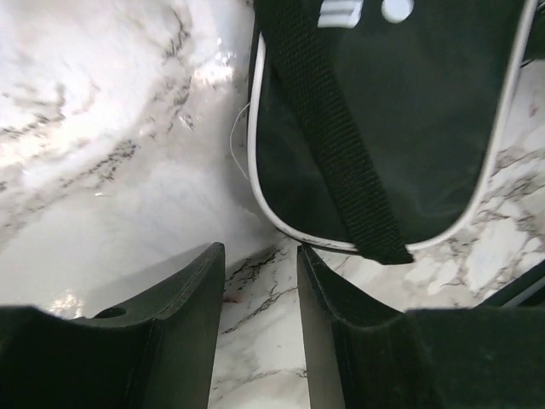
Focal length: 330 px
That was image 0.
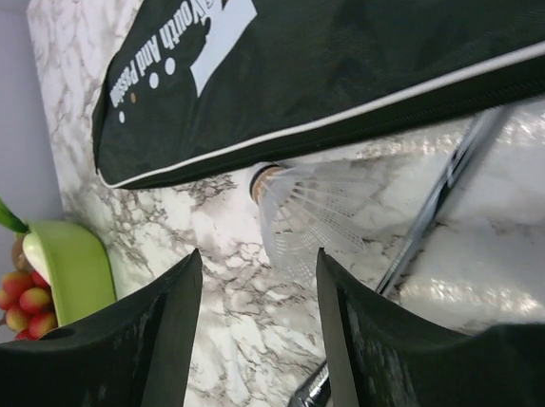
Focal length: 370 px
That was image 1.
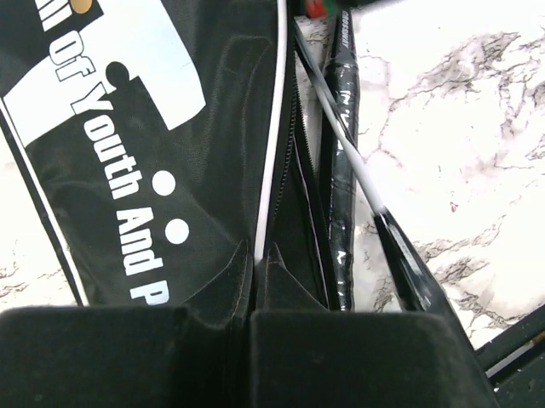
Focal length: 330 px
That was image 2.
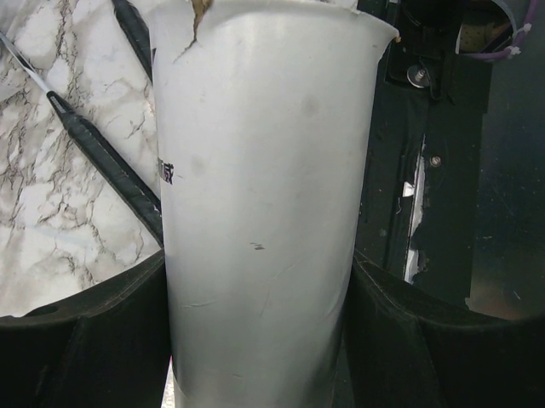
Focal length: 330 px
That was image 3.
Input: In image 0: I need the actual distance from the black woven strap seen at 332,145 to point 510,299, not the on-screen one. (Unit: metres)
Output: 0.203 metres
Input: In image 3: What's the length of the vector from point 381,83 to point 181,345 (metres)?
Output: 0.349 metres
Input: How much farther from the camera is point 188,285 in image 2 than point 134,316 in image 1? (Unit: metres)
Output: 0.080 metres
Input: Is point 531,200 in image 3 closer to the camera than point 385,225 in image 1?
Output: no
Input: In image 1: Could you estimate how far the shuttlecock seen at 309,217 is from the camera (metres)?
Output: 0.221 metres
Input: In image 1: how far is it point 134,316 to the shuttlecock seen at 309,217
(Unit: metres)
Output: 0.148 metres
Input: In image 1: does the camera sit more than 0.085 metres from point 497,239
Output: yes
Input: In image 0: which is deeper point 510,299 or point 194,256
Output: point 510,299
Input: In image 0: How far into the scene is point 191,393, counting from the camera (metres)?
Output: 0.088 metres
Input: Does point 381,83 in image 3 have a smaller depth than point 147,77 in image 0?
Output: no
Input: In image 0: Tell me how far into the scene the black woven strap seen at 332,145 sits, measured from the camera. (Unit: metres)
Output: 0.125 metres
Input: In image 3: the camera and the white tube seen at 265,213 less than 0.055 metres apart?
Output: no
